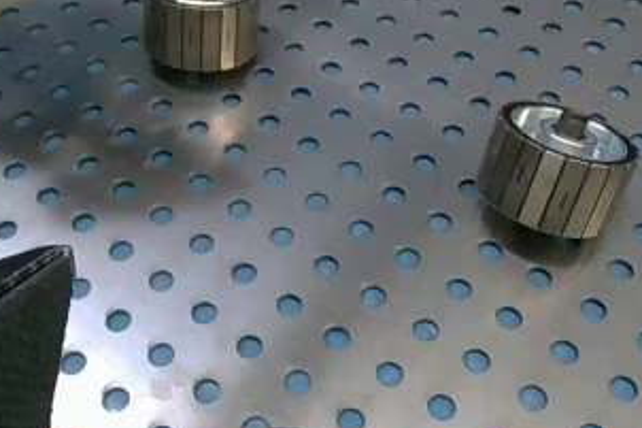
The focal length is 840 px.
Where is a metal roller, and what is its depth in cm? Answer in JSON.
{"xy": [555, 175], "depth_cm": 20.3}
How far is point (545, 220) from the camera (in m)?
0.209
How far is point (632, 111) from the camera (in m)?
0.254
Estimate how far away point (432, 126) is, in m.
0.253
